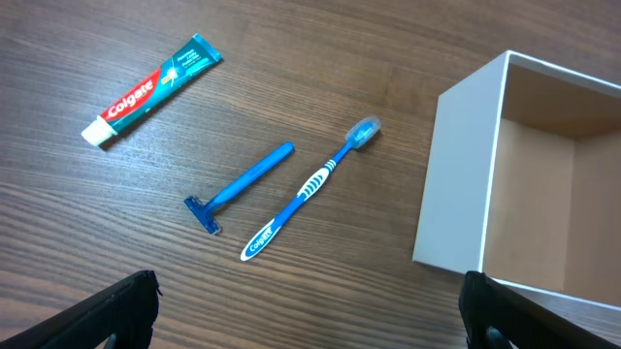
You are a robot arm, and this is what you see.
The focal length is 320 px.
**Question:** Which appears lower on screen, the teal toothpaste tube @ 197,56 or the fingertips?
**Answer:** the fingertips

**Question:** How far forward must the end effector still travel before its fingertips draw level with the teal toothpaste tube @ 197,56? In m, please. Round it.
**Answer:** 0.25m

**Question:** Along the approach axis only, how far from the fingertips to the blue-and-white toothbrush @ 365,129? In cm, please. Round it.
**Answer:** 23cm

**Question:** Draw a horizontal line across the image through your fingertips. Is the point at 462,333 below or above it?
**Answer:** below

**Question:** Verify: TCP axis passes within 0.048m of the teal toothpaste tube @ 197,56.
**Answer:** no

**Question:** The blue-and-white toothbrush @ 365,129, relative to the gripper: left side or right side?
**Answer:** right

